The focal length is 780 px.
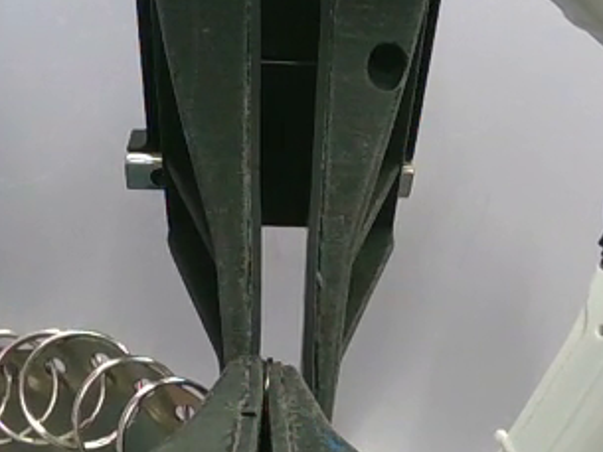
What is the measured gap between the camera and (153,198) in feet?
2.256

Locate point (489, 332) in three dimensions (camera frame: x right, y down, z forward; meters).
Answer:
(0.180, 0.103, 0.744)

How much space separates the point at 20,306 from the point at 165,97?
0.590 metres

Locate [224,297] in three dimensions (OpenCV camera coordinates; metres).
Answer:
(-0.016, 0.015, 0.161)

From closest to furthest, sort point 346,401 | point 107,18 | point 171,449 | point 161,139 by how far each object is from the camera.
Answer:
1. point 171,449
2. point 161,139
3. point 107,18
4. point 346,401

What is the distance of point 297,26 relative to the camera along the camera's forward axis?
178mm

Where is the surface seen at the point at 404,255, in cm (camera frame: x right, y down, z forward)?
(9.4, 2.8, 71.6)

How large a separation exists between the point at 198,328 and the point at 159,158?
53.5 centimetres

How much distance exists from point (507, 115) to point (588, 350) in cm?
29.0

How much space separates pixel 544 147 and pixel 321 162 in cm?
56.3

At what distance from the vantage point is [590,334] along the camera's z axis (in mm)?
436

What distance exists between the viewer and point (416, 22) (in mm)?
161

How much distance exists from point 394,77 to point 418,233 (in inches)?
21.81

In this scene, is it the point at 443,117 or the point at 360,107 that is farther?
the point at 443,117

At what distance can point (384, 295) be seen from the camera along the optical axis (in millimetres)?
730

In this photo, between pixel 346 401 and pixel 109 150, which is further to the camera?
pixel 346 401

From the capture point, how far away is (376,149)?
163 mm

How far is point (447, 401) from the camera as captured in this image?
77.1 centimetres

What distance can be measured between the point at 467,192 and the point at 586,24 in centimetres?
37.4

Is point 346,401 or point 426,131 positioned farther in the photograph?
point 346,401

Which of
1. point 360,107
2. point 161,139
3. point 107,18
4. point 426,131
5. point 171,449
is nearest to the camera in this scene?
point 171,449

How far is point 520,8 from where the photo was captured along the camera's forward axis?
647mm

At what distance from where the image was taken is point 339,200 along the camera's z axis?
160mm
